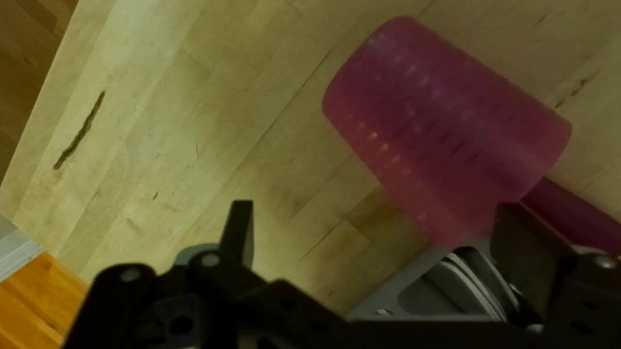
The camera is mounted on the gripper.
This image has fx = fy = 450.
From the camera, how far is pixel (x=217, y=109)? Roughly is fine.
I'd estimate 0.27 meters.
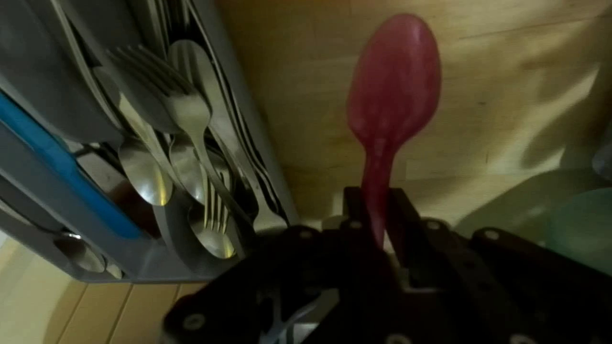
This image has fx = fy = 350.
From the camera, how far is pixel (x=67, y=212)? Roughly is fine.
I'd estimate 0.28 meters.
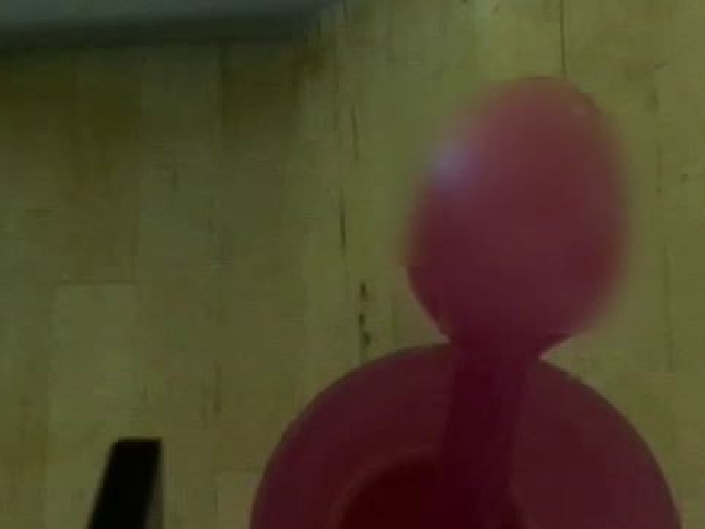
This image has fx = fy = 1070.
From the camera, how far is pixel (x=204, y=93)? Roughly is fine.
I'd estimate 0.30 meters.
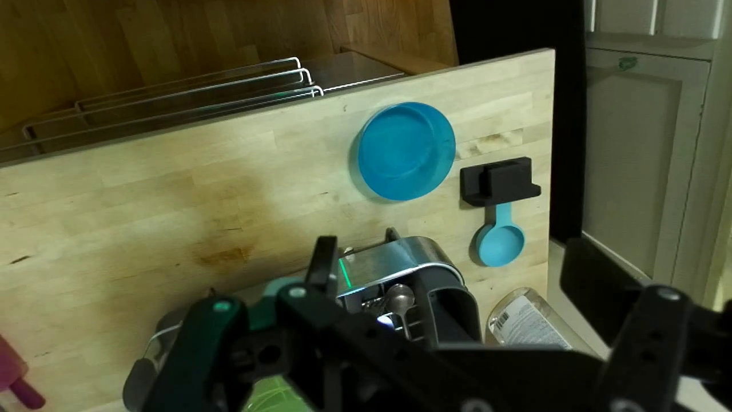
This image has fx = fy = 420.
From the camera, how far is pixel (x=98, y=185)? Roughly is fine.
I'd estimate 0.47 meters.
